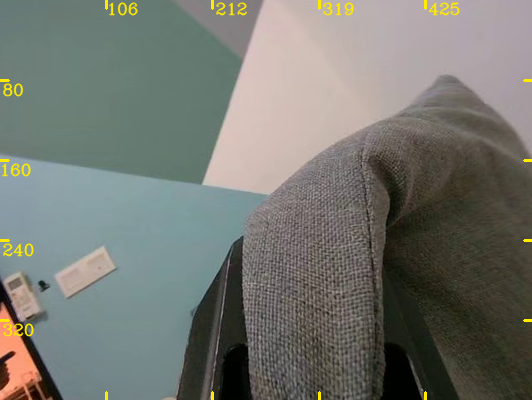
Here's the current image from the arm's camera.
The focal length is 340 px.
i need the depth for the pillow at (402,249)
Maybe 3.8 in.

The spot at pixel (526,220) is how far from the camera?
Roughly 4.5 in.

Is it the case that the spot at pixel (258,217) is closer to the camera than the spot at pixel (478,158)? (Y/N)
Y.

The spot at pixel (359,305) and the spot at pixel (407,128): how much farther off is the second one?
Around 1.1 in deeper.

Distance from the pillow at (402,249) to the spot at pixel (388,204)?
Roughly 1.0 in in a straight line.

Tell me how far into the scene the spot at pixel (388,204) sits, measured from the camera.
Roughly 3.0 in from the viewpoint.

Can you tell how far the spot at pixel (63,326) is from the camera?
About 37.9 in.

